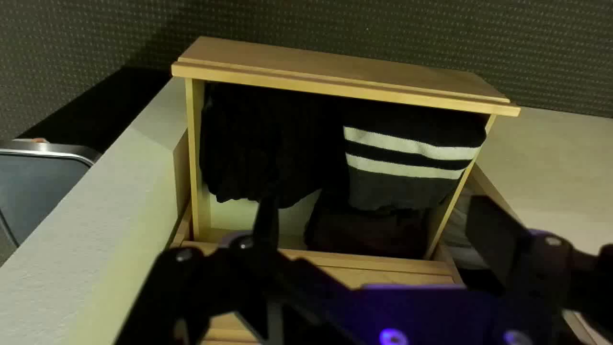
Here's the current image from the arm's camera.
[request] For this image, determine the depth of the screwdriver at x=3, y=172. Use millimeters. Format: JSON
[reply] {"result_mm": null}
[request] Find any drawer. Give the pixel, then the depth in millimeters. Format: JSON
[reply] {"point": [345, 66], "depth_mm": 731}
